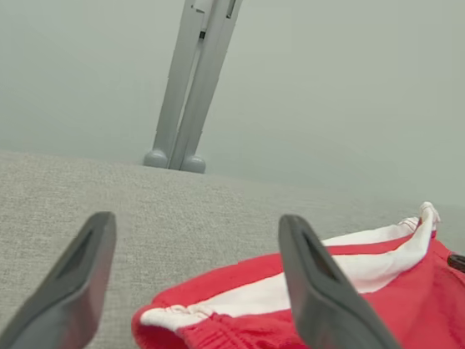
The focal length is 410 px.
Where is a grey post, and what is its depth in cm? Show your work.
Position in the image: (211, 43)
Edges: (178, 34), (228, 47)
Apparent size = sqrt((228 - 178)**2 + (47 - 34)**2) = 52 px
Actual size ~ 7.8 cm
Distance = focal length * actual size / apparent size = 410 * 7.8 / 52 = 61.5 cm
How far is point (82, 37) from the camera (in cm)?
56.9
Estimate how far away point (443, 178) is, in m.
0.83
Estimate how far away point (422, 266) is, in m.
0.29
